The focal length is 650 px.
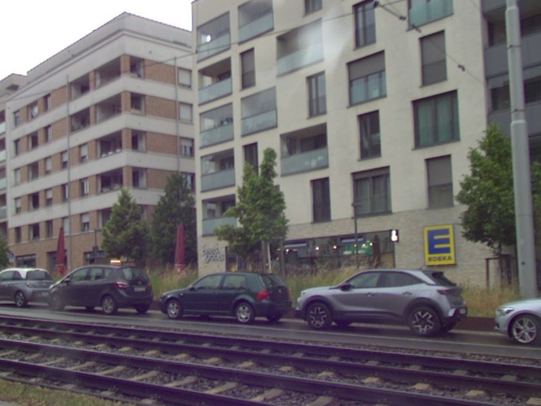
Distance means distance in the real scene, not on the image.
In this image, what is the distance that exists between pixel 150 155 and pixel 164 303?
3339 centimetres

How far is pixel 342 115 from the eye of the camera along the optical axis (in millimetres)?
35972

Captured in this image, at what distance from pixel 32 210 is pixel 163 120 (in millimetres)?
17495

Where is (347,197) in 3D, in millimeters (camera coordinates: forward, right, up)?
(35459, 3881, 235)

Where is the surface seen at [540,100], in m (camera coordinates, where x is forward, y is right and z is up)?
(29.64, 10.91, 4.06)

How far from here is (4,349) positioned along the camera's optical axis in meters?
10.8

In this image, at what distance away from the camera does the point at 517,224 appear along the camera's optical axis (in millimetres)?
21558

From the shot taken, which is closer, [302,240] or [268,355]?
[268,355]

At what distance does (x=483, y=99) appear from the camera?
3098 centimetres

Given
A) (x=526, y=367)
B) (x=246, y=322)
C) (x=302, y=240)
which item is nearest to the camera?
(x=526, y=367)

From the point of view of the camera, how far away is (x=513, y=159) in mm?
19122

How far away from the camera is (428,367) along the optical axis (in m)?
10.2

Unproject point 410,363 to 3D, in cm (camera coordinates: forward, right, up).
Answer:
(1041, 211, -242)

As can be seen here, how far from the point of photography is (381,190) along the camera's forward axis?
114ft

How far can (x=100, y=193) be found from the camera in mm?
52380

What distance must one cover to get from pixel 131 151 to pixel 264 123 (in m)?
14.5

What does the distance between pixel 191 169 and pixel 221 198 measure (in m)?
13.0

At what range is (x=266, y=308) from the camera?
1767cm

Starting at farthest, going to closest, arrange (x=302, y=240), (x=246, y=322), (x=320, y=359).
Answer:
1. (x=302, y=240)
2. (x=246, y=322)
3. (x=320, y=359)

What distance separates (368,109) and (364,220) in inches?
217

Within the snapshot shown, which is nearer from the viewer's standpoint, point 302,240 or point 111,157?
point 302,240

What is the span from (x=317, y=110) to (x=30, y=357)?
2893 cm

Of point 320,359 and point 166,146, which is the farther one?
point 166,146
